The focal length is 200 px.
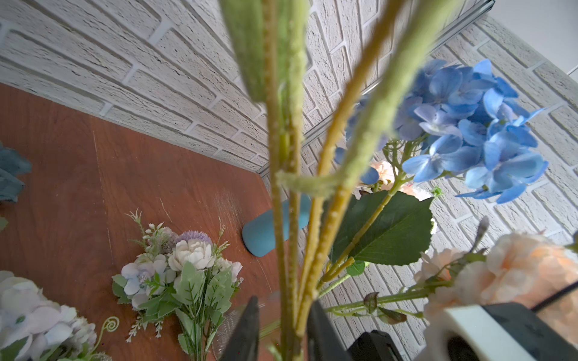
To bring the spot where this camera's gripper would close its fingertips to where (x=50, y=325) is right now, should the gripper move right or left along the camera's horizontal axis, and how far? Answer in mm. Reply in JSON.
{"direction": "left", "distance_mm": 200}

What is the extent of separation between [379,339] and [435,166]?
5.55 inches

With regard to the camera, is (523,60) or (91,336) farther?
(523,60)

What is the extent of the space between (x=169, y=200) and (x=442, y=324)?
1.492 feet

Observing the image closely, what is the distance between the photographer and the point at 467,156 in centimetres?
15.5

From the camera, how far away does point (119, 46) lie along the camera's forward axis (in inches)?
13.32

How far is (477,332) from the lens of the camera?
0.09m

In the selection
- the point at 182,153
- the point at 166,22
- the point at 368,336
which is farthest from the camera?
the point at 182,153

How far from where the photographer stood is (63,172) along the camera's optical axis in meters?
0.29

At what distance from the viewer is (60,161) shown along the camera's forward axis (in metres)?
0.30

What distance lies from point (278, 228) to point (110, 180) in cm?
40.2

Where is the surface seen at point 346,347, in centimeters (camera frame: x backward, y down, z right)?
(-73.1, 53.8, 22.7)

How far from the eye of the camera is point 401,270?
68.3cm

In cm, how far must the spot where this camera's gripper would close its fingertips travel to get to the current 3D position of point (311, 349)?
2.2

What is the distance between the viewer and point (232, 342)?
0.07m

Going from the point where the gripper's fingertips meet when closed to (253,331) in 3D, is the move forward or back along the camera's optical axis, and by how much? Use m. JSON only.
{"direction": "back", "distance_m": 0.023}

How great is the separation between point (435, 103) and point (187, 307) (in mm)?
373

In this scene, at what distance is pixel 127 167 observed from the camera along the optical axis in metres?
0.38

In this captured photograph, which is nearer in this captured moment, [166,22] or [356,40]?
[166,22]

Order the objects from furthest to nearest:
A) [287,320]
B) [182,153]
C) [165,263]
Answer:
[182,153] > [165,263] > [287,320]

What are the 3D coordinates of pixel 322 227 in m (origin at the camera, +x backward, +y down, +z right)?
(-0.063, 0.011, 0.012)

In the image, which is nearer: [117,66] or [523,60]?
[117,66]

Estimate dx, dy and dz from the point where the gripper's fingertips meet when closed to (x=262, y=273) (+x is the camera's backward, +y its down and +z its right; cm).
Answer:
(-46.6, 17.0, -5.8)

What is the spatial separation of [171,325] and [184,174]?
30.6 cm

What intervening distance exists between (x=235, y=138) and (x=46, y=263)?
0.51 meters

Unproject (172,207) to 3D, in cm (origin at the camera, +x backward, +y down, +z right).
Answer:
(-42.1, 3.8, -23.0)

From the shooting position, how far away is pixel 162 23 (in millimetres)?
340
